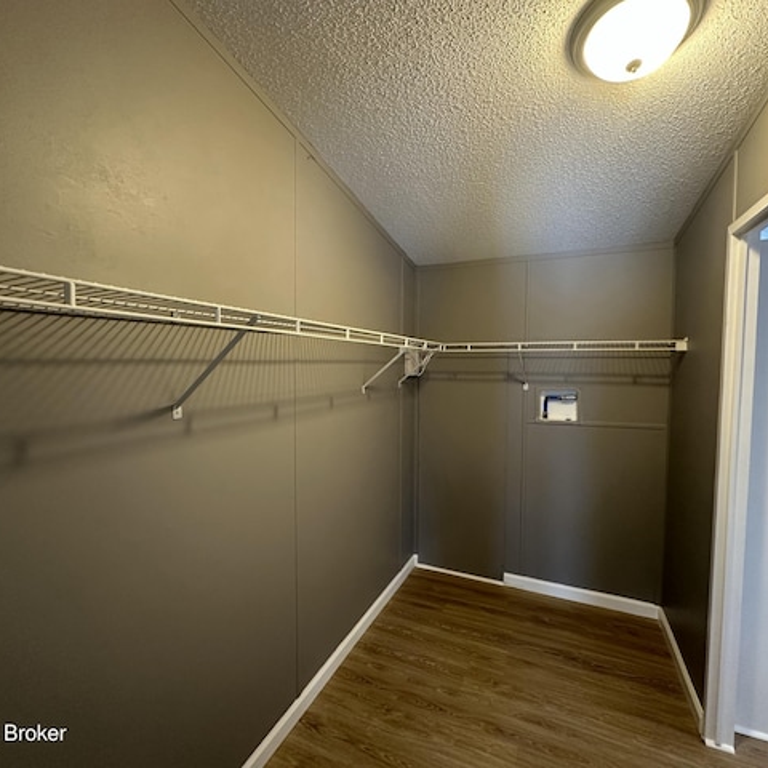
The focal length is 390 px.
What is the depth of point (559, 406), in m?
2.535
